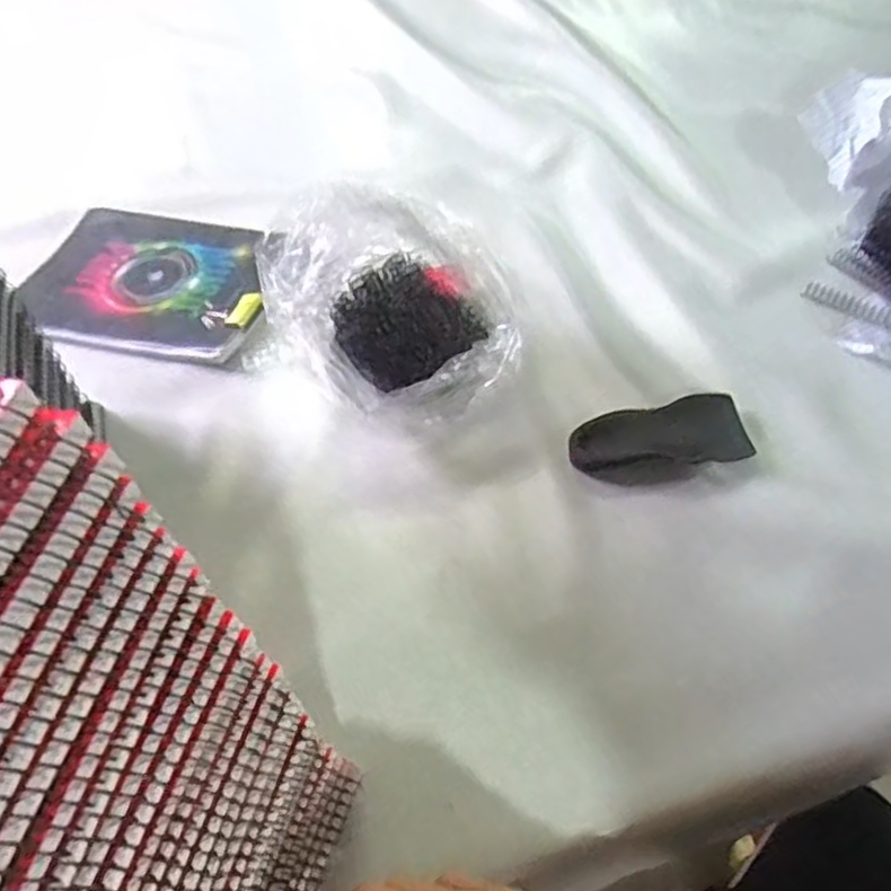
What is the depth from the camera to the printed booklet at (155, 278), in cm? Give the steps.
Edges: (25, 279), (261, 315)
Real size across the view ≈ 20.1 cm
Size in pixels = sqrt((261 - 25)^2 + (315 - 279)^2) = 239 px
Focal length ≈ 750 px
Depth = focal length * real size / size in pixels = 750 * 20.1 / 239 = 63.1 cm
